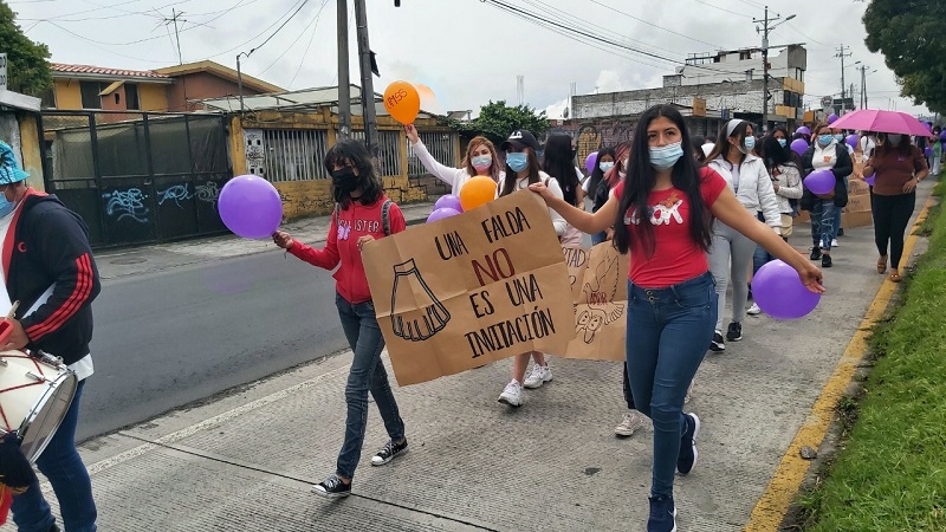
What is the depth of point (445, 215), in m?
4.98
